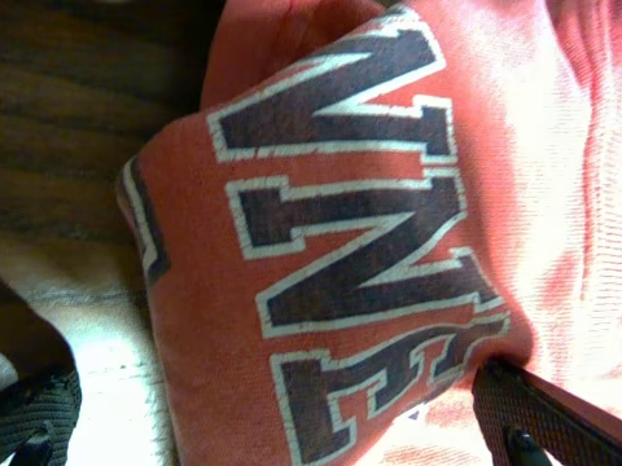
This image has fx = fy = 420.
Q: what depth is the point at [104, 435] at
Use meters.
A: I'd estimate 0.100 m.
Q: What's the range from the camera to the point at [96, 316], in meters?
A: Depth: 0.095 m.
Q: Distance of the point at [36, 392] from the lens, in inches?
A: Somewhere near 2.9 in.
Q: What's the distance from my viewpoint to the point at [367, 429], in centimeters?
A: Roughly 8.2 cm.
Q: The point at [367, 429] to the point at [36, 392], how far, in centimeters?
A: 6.3 cm
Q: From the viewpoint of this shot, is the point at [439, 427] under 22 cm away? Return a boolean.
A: true
